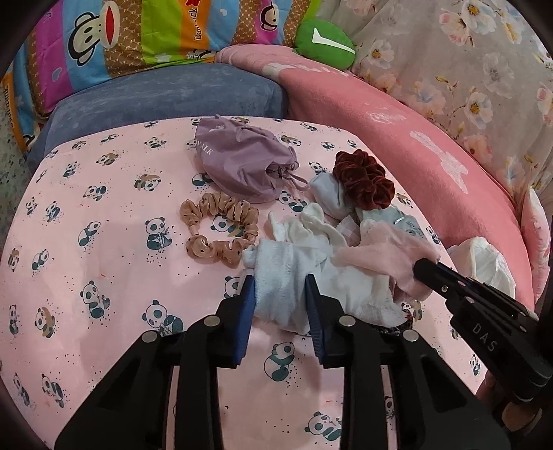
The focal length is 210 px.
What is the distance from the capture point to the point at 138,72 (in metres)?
0.47

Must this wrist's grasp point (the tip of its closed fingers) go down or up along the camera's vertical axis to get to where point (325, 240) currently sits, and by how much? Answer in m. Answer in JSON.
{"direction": "up", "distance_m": 0.022}

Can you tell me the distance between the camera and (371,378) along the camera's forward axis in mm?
49

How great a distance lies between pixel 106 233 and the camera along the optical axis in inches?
6.15

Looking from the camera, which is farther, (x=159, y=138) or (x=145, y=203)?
(x=159, y=138)

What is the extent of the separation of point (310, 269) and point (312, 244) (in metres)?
0.06

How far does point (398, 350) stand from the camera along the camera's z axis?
6.2 centimetres

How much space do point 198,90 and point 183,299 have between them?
50.9 cm

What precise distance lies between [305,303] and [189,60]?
3.022 feet

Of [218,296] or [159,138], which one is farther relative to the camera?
[159,138]

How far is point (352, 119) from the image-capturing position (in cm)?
46.4

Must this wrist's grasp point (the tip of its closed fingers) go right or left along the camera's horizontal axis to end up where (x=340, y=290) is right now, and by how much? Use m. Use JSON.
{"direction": "right", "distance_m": 0.044}

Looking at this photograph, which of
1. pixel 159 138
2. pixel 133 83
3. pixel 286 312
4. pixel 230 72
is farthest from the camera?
pixel 230 72

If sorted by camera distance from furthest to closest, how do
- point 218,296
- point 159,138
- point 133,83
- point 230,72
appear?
point 230,72 → point 133,83 → point 159,138 → point 218,296

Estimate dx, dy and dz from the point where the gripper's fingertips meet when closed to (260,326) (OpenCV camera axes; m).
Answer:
(-0.016, 0.042, 0.021)

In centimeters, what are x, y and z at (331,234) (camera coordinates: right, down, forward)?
(4.8, 0.7, 19.8)

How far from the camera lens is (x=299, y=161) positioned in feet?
0.96

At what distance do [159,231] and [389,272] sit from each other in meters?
0.20

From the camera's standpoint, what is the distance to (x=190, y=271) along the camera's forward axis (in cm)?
16.2

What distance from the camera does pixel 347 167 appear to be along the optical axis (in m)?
0.21

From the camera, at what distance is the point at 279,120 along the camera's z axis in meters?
0.37

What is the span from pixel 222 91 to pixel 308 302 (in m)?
0.55

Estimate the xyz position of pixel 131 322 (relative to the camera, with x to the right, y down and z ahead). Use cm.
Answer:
(-11.6, 7.3, 12.2)

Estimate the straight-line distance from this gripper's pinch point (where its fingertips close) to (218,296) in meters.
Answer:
0.06

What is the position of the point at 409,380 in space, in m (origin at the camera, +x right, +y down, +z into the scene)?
(0.042, 0.050, 0.046)

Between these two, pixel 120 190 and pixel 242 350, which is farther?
pixel 120 190

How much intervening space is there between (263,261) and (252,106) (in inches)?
21.89
